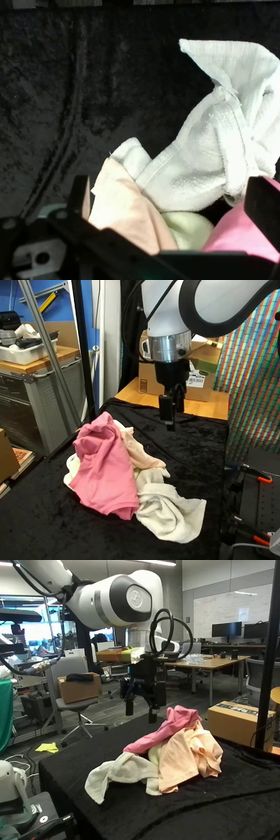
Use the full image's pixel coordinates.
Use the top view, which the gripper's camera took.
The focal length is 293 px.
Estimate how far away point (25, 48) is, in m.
0.390
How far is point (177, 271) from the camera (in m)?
0.078
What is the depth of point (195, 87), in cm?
38.4
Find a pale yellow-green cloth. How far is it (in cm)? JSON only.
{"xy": [188, 227], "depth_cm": 37.0}
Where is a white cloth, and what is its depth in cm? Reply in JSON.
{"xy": [235, 112], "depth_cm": 32.3}
